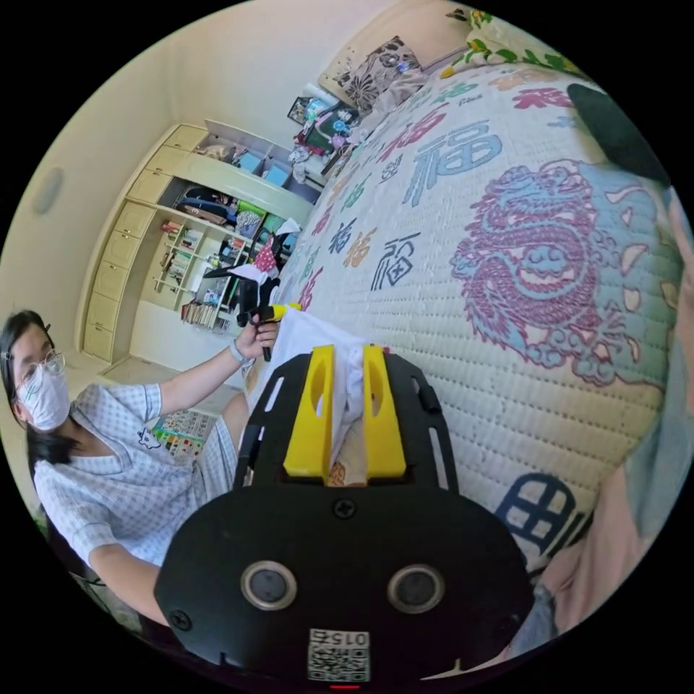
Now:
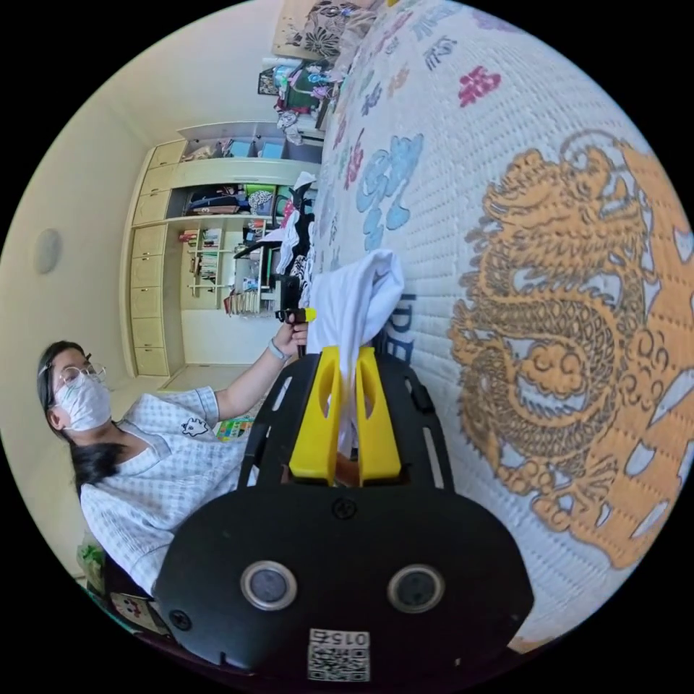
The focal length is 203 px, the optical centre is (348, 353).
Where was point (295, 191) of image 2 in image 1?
[276, 236]
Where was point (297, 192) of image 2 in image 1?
[278, 238]
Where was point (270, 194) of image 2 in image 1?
[258, 218]
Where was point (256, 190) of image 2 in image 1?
[247, 209]
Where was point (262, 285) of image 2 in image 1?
[223, 304]
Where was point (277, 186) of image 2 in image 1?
[267, 214]
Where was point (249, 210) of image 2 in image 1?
[234, 226]
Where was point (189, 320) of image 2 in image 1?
[144, 313]
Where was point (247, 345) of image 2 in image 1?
[192, 356]
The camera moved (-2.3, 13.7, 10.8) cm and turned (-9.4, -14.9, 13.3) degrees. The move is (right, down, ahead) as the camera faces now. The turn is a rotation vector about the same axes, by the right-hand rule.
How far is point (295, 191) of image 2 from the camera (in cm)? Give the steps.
Same point in image 1: (276, 236)
Lens distortion: too large to triangulate
Estimated depth ≈ 91.4 cm
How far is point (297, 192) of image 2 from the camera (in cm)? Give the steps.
Same point in image 1: (278, 238)
Lens distortion: too large to triangulate
Estimated depth ≈ 92.4 cm
